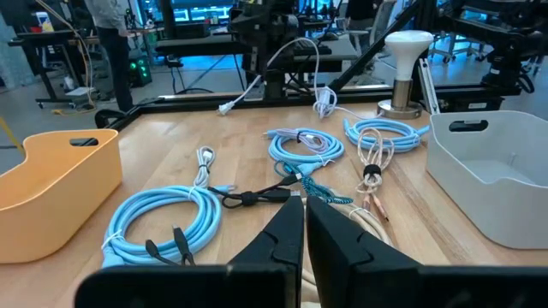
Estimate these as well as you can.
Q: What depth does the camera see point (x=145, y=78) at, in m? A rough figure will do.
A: 3.43 m.
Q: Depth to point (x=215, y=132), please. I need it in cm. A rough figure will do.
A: 60 cm.
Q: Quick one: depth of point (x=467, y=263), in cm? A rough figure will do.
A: 27 cm.
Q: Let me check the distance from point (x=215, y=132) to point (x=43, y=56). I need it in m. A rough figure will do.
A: 4.26 m.
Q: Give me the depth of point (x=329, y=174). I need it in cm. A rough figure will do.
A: 42 cm.
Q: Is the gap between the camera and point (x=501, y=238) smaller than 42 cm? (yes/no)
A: Yes.
